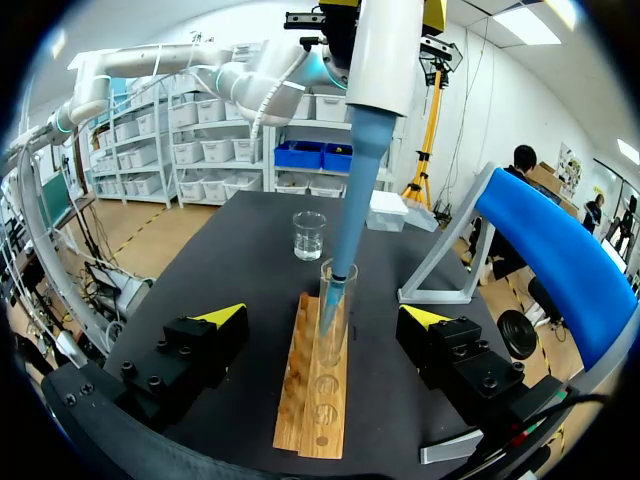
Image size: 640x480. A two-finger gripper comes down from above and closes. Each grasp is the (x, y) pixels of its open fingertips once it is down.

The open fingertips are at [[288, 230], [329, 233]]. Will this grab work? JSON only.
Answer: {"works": true}

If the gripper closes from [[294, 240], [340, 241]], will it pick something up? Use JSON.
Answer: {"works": false, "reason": "slips"}

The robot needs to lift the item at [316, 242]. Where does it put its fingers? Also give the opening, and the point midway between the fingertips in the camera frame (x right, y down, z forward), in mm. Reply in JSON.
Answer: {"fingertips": [[288, 231], [329, 233]], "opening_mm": 85, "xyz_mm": [-31, -2, 428]}

